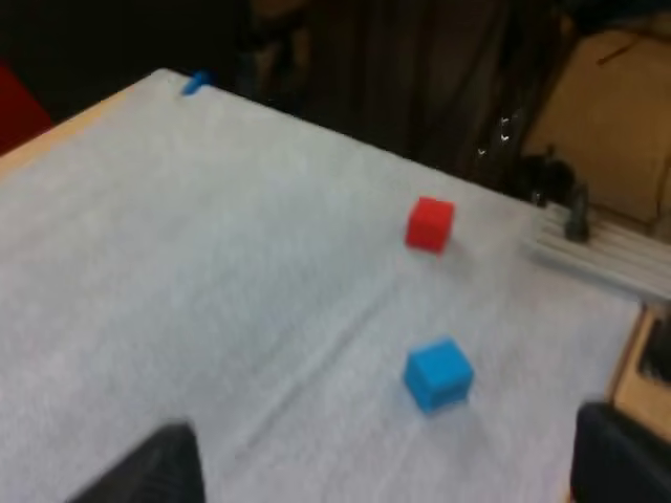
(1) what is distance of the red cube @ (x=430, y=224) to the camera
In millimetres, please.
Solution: 647
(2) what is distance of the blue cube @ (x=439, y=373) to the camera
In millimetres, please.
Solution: 513
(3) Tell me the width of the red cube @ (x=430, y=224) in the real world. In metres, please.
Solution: 0.043
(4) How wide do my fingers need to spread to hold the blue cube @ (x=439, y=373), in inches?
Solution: 2.2
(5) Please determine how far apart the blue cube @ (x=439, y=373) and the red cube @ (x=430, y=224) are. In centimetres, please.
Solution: 18.5
